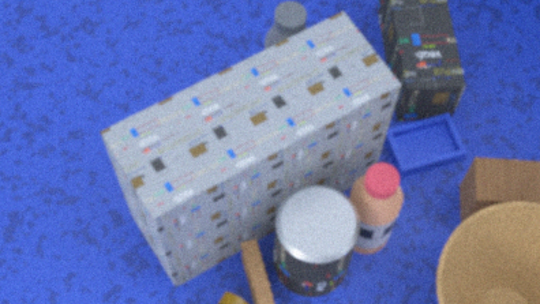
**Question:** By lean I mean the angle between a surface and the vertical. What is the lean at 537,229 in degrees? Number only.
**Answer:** 30

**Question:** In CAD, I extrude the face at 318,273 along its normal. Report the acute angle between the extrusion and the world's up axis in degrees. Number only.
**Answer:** 90

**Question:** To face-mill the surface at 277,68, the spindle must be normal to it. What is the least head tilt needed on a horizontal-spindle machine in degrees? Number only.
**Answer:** 90

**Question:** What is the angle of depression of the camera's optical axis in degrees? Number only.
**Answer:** 63

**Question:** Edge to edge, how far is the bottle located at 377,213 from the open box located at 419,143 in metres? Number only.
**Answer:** 0.05

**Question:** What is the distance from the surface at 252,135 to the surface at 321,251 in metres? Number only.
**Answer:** 0.12

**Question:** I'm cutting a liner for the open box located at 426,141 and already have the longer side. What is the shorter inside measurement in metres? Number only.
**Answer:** 0.04

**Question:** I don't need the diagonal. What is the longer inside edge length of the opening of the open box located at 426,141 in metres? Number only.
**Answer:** 0.06

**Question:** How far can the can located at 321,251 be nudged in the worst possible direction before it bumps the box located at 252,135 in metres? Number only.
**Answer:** 0.01

